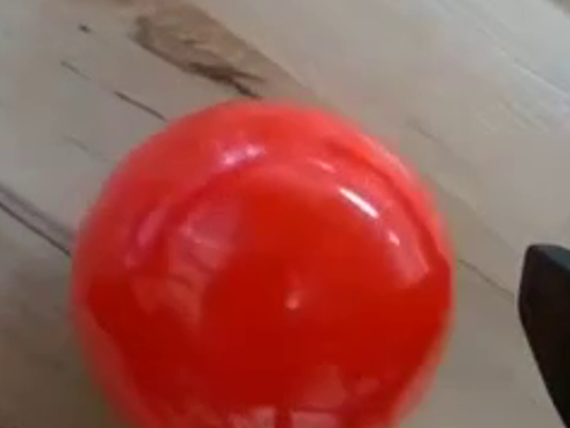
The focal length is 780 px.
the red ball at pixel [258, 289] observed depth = 4in.
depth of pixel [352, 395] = 4in.
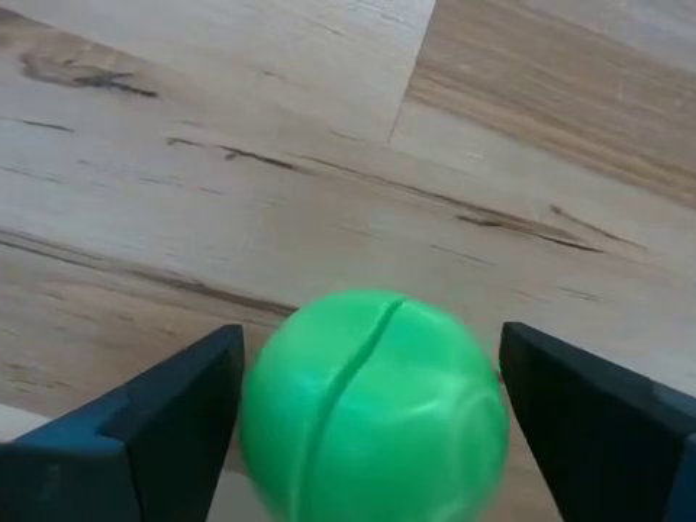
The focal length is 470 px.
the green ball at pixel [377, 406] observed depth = 3in.
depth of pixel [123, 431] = 2in.
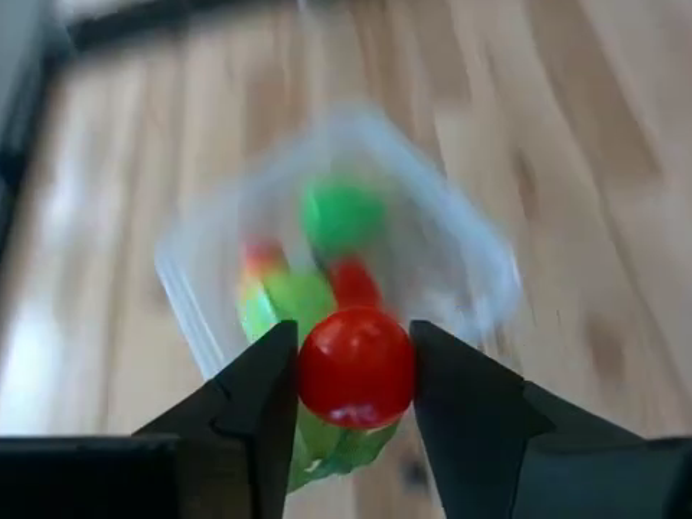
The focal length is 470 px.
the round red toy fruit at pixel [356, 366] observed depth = 4in.
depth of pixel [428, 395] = 4in.
